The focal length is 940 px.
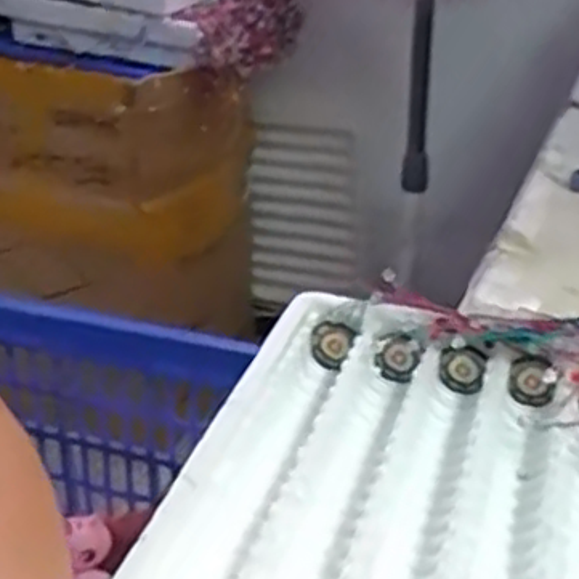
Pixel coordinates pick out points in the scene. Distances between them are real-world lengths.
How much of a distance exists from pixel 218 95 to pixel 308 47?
21.2 cm

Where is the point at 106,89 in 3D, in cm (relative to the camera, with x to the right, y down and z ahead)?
(-25.1, -27.7, 132.3)

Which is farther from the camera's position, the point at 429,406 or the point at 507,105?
the point at 507,105

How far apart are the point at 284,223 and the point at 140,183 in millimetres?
454

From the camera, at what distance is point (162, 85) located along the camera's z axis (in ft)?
4.325

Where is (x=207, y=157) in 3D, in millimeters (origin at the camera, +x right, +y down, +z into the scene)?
(-116, -189, 1365)

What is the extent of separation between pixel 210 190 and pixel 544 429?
3.236 feet

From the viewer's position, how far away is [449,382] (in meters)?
0.467

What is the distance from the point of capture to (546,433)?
0.400 meters

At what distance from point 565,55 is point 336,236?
681mm

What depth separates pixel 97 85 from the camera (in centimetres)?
132.7

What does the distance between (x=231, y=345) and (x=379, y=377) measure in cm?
61.9

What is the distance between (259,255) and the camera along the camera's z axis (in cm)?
182.1

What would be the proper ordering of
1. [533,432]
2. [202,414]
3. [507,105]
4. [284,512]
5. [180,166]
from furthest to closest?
[180,166] → [507,105] → [202,414] → [533,432] → [284,512]

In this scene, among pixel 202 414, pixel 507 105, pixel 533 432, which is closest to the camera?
pixel 533 432

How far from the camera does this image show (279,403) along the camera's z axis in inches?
17.04

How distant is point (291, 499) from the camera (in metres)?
0.358

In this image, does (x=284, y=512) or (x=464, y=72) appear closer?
(x=284, y=512)

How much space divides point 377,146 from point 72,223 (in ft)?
1.559

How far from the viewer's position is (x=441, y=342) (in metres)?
0.451

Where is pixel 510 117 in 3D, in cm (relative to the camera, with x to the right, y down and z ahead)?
(29.2, -22.6, 121.7)

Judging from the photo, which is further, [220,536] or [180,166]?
[180,166]

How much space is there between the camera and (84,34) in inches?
55.40
